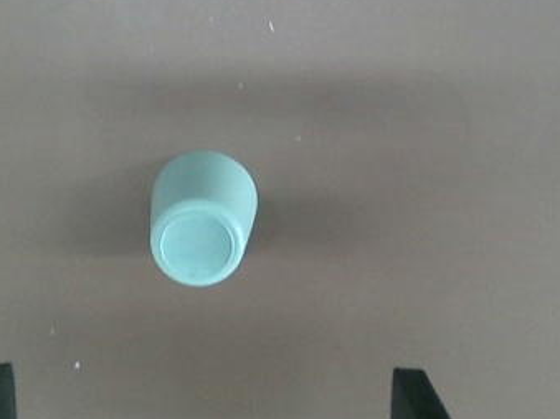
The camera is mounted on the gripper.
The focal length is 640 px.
Query: Measured only along the gripper's pointing direction, how far away from the fingertips is the pale mint plastic cup?
Result: 22.6 centimetres
Query: need to line up on the pale mint plastic cup, how much each way
Result: left by 1.5 centimetres; up by 0.6 centimetres
